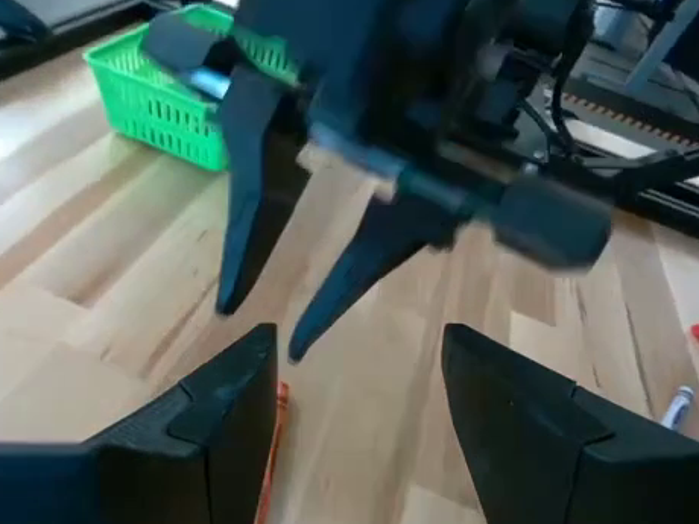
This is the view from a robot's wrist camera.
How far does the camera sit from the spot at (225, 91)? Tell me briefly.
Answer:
Measured from the camera, the spot at (225, 91) is 18.1 centimeters away.
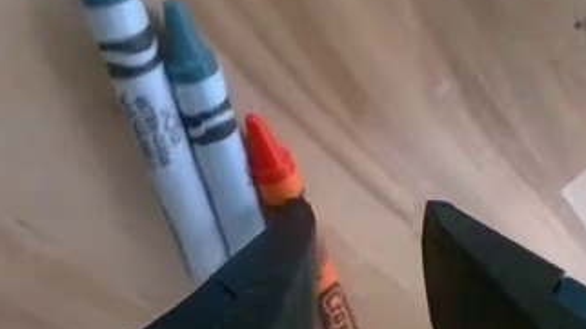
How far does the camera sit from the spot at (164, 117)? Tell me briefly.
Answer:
Measured from the camera, the spot at (164, 117) is 9.7 centimeters away.
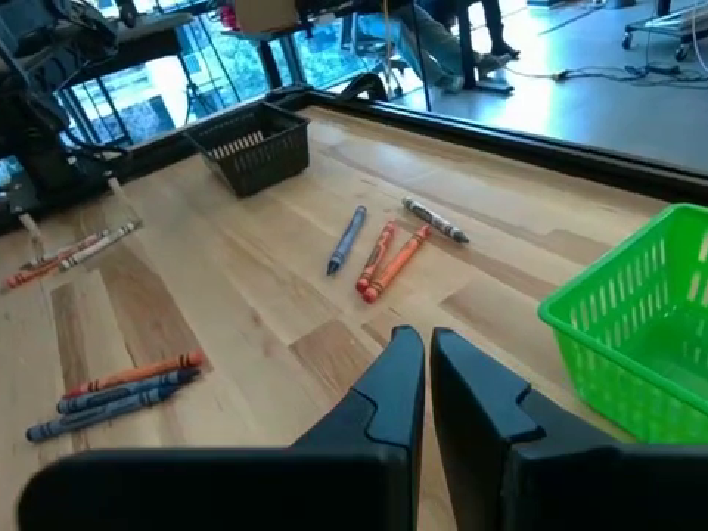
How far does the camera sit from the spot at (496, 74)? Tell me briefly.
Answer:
Measured from the camera, the spot at (496, 74) is 344.0 centimeters away.
